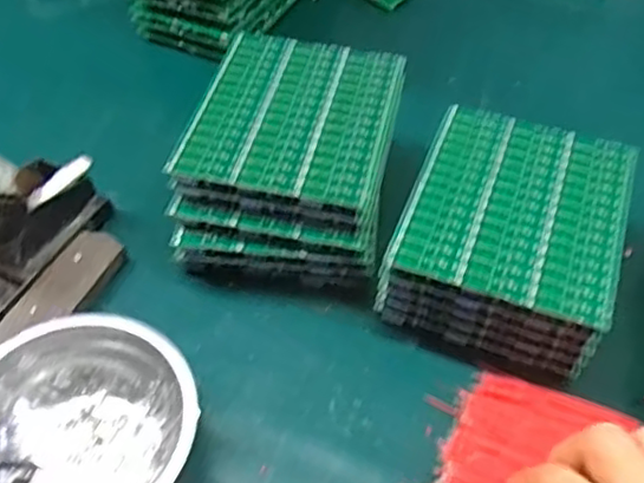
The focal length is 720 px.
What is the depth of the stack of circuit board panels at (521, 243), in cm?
46.5
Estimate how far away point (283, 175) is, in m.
0.458
